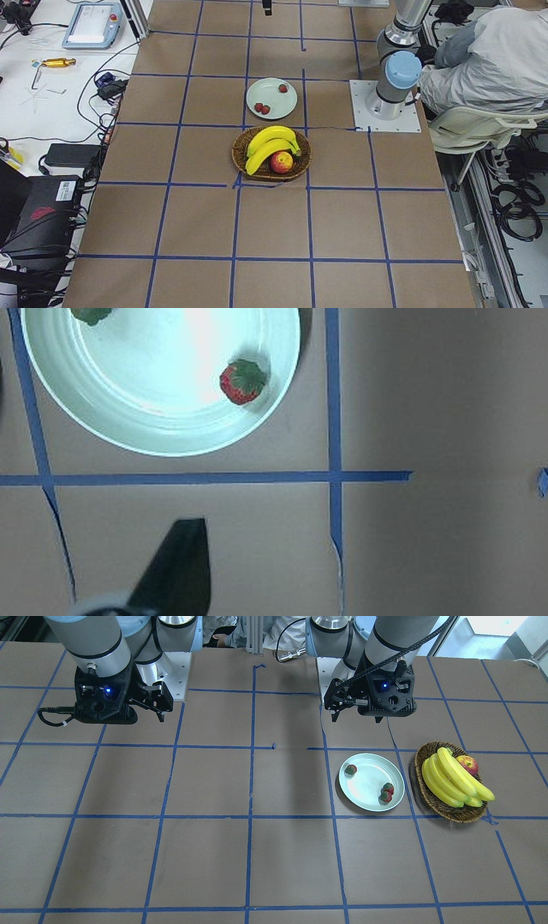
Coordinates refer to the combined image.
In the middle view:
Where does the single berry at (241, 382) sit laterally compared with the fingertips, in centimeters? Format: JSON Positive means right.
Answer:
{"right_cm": -9.3}
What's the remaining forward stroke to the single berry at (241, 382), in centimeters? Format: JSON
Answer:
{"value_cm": 28.0}
